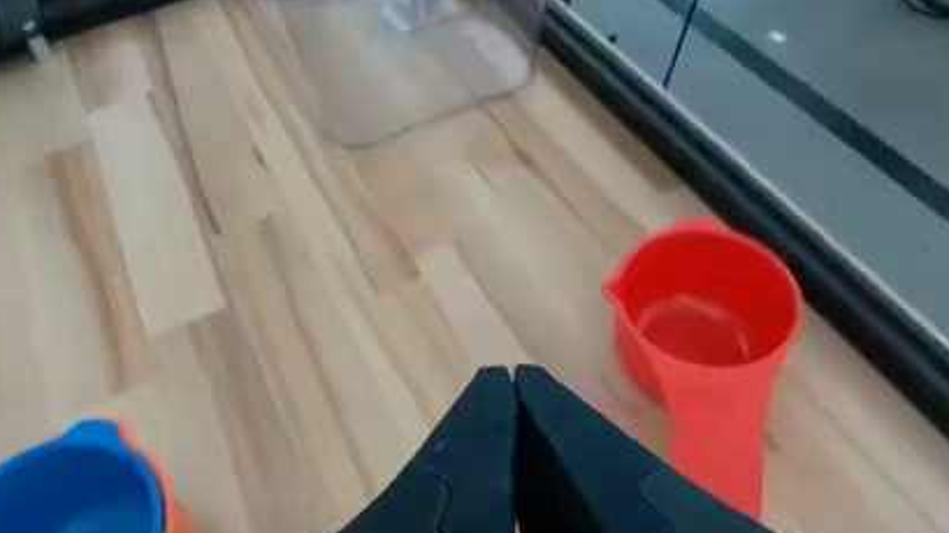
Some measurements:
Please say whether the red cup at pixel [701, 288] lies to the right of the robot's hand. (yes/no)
Yes.
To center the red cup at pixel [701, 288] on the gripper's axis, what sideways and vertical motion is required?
Right by 10.8 cm / down by 7.8 cm.
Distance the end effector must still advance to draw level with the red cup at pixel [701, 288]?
23.2 cm.
